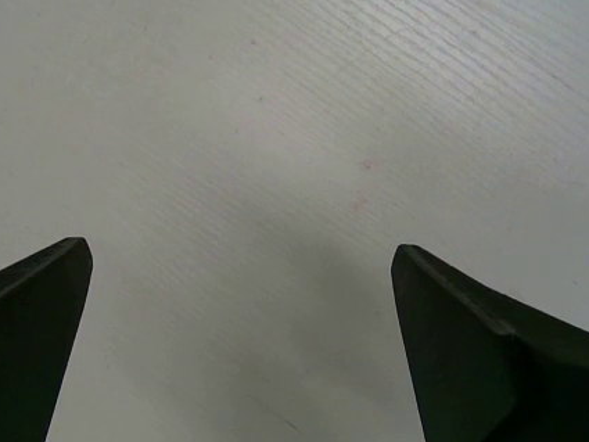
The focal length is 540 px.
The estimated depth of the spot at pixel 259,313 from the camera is three hundred four millimetres.
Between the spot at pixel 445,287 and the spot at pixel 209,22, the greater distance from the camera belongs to the spot at pixel 209,22.
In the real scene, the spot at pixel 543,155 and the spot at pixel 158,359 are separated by two hundred thirty-six millimetres, point to point.
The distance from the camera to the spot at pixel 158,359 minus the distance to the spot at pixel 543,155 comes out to forty-three millimetres.
